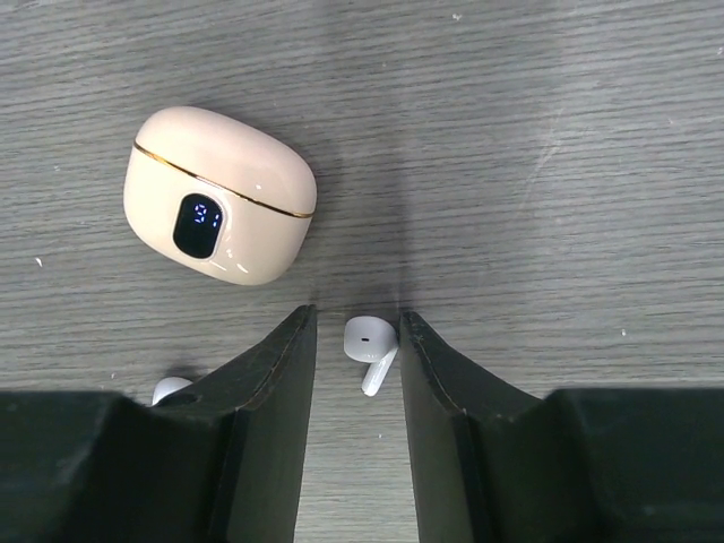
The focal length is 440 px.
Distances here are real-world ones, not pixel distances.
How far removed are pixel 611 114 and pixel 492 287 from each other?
6.0 cm

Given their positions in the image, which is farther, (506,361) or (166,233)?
(506,361)

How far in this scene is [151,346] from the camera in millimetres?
164

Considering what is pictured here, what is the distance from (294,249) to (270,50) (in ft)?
0.189

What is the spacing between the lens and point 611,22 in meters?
0.116

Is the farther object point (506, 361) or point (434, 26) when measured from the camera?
point (506, 361)

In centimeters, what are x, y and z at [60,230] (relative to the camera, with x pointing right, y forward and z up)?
(-10.5, 15.1, 1.4)

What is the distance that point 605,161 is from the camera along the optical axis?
0.128 metres

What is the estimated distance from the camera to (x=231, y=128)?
0.386 feet

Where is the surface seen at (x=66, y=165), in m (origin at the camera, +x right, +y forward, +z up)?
(-0.097, 0.143, 0.034)

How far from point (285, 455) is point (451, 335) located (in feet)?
0.254

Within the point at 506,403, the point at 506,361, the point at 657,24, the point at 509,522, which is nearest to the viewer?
the point at 509,522

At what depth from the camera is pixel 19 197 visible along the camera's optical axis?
0.148 m

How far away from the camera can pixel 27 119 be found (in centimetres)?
13.9

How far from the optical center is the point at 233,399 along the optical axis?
76 mm

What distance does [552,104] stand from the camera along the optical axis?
12.4 cm

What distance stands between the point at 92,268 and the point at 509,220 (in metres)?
0.143

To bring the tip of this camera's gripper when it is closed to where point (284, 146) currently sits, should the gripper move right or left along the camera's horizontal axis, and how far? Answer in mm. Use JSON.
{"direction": "left", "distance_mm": 19}

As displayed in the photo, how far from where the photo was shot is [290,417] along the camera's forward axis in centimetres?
9.4

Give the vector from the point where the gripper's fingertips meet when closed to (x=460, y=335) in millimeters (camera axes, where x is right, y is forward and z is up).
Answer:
(36, 1, -4)

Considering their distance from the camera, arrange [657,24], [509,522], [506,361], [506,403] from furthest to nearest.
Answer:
[506,361], [657,24], [506,403], [509,522]

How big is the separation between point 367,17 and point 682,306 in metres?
0.131

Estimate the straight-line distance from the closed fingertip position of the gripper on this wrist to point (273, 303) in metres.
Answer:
0.029

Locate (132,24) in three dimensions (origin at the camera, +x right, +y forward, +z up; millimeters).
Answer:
(-67, 127, 72)

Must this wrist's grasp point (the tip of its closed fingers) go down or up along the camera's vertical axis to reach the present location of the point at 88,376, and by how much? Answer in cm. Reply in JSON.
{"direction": "down", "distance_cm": 2.3}

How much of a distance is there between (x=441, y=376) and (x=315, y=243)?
0.070 m

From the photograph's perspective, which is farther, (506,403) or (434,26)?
(434,26)
